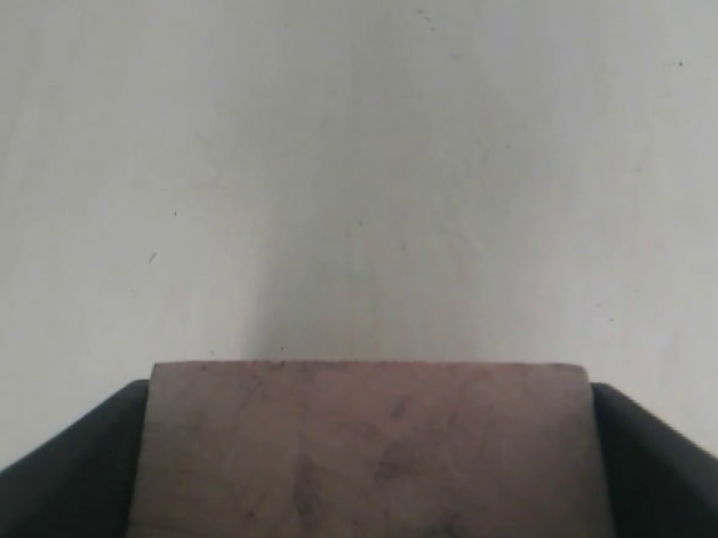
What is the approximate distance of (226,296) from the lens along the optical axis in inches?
7.59

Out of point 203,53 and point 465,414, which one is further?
point 203,53

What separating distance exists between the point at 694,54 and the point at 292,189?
16.5cm

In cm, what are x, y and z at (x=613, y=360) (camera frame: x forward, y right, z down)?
(18.7, 7.6, 2.7)

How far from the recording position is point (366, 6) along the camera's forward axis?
0.804 feet

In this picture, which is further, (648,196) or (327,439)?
(648,196)

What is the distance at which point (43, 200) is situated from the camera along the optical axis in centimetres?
20.6

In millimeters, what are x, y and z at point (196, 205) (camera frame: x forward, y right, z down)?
(206, -54, -21)

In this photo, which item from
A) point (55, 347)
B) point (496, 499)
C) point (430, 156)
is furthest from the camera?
point (430, 156)

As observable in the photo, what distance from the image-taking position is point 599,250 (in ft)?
0.664

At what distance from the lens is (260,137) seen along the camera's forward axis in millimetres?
217

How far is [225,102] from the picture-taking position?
0.224m

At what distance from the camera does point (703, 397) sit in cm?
18.2

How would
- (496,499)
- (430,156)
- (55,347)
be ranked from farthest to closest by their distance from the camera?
(430,156) → (55,347) → (496,499)

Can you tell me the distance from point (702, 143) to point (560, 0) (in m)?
0.081

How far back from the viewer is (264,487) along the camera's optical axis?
9.8 centimetres

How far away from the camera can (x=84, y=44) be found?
234 mm

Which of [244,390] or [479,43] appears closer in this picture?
[244,390]

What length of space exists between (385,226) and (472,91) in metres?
0.067

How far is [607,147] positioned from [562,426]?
0.484ft

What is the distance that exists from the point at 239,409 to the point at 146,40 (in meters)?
0.182

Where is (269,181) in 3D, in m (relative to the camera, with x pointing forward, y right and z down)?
(0.210, -0.030, -0.030)

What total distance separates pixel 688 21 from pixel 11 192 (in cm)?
25.9
